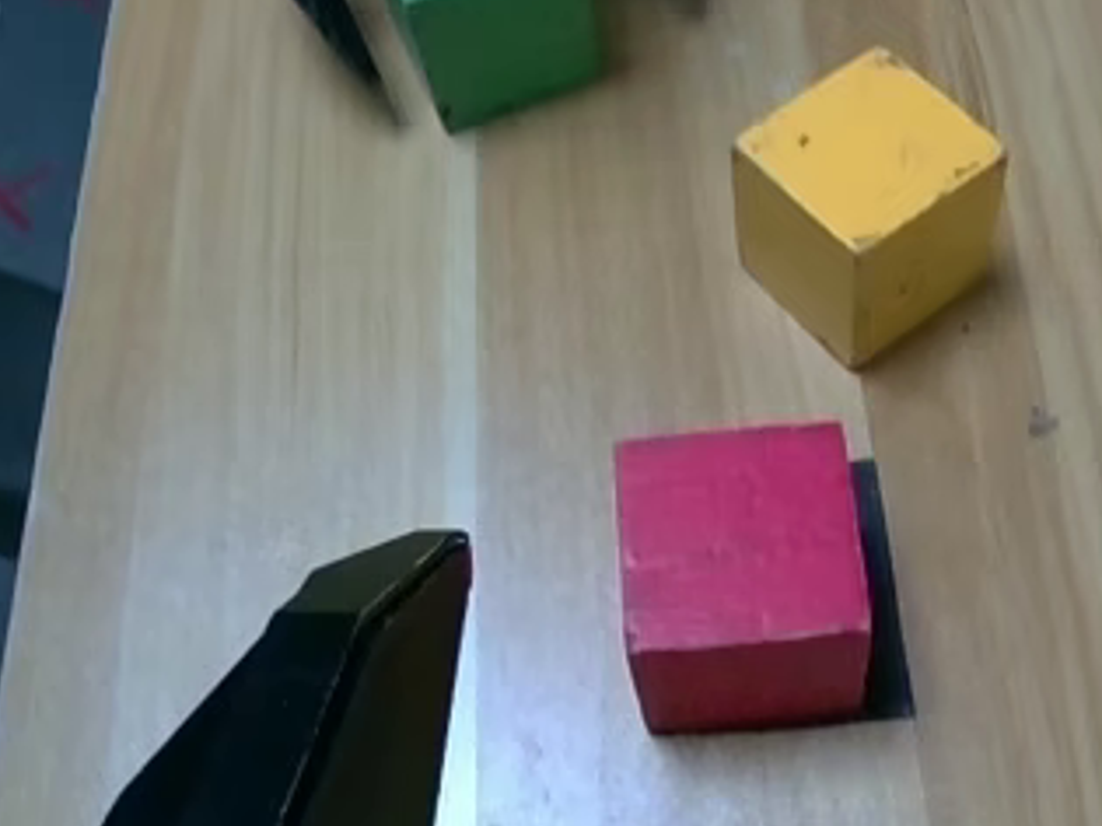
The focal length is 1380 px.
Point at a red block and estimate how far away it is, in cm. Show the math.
Position in the image: (746, 572)
Edge pixels: (728, 428), (758, 728)
Apparent size = √((758 - 728)² + (728 - 428)²) = 301 px
Real size ≈ 5.4 cm
Distance = focal length · real size / apparent size = 1380 · 5.4 / 301 = 24.8 cm
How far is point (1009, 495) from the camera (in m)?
0.273
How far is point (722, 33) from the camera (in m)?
0.339
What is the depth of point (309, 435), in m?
0.286
